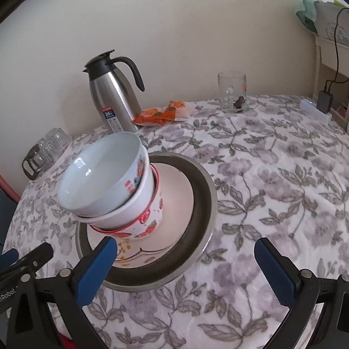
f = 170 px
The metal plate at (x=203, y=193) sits 214 millimeters from the camera.
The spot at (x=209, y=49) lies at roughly 431 millimeters from the camera.
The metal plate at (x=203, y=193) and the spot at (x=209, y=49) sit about 508 millimeters from each other.
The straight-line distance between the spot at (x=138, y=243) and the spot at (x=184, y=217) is 79 millimeters.
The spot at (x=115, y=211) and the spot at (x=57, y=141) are 625 millimeters apart.
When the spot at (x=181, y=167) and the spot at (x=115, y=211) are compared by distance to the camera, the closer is the spot at (x=115, y=211).
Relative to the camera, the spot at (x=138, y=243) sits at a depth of 215 millimeters.
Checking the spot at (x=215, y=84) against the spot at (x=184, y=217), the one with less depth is the spot at (x=184, y=217).
